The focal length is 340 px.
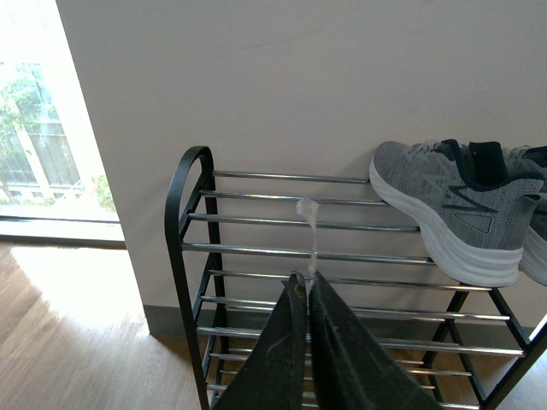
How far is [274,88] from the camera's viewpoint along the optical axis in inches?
18.94

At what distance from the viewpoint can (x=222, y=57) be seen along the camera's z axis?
46.2 cm

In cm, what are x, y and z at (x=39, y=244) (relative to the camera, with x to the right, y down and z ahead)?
(-83.1, 12.4, 120.5)

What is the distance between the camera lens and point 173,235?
0.373 metres

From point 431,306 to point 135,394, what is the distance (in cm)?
66.3

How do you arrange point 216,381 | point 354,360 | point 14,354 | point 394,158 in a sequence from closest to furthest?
point 354,360, point 394,158, point 216,381, point 14,354

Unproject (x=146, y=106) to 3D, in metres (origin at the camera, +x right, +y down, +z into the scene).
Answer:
(-0.188, -0.154, 0.506)

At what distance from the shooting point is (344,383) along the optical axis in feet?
0.203

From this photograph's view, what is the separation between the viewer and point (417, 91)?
0.471 metres

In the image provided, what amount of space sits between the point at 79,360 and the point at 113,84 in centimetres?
66.2

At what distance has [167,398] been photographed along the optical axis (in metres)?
0.728

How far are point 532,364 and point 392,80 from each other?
0.448 metres

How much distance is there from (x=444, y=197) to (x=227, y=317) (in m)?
0.526

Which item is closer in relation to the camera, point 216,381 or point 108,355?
point 216,381

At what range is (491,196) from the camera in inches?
11.62

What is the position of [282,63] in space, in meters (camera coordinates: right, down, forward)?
(0.013, -0.199, 0.462)

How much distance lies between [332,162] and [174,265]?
286mm

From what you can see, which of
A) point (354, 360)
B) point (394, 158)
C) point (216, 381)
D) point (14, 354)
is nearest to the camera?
point (354, 360)

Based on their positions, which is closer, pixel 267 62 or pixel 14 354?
pixel 267 62

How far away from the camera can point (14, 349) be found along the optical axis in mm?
825

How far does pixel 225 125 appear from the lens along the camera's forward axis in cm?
51.7

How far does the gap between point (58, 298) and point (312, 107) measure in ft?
3.063

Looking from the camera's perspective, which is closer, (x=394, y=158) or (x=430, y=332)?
(x=394, y=158)
